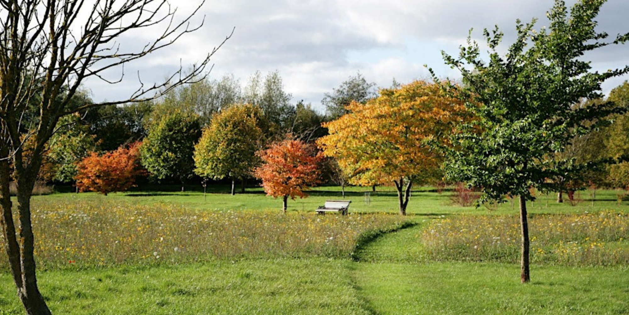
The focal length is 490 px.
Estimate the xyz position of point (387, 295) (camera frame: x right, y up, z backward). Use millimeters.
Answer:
(1462, -2763, -9805)

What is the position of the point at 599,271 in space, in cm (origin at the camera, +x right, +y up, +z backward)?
(703, -279, -1202)

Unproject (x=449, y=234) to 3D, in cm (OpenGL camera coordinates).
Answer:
(462, -262, -1672)

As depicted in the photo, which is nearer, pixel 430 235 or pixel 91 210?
pixel 430 235

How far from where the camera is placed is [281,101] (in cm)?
5875

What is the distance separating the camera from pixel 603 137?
37.2 m

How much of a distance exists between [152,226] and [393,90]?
14975 mm

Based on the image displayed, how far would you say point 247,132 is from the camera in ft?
148

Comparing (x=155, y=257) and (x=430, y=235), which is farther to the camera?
(x=430, y=235)

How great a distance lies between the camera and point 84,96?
47.3m

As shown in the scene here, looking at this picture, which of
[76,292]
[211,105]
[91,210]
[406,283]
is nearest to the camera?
[76,292]

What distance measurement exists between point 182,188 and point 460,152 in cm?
3996

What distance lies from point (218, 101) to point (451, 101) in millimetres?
38121

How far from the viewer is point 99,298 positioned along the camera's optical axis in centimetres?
884

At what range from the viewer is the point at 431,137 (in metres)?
13.6

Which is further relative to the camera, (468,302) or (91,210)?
(91,210)

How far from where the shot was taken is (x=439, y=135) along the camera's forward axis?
24.1 metres

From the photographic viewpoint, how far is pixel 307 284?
10.2 m

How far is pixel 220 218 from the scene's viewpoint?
65.7 ft

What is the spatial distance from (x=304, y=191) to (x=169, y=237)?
32828 mm

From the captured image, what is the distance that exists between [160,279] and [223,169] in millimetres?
32837

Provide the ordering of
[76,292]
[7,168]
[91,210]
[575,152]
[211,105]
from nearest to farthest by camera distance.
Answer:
1. [7,168]
2. [76,292]
3. [91,210]
4. [575,152]
5. [211,105]

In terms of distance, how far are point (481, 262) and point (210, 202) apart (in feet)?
79.4
